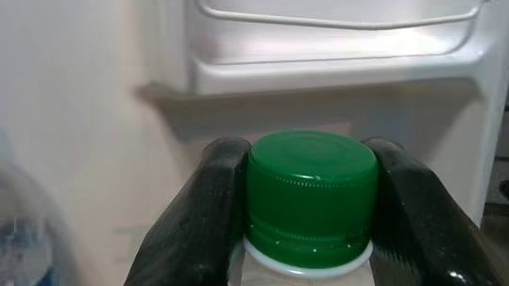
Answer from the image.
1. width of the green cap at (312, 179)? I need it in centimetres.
2.5 cm
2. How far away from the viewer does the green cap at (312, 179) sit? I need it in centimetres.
7.1 cm
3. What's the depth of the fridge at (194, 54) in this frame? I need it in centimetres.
20.0 cm
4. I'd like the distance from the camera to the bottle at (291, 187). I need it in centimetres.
7.1 cm
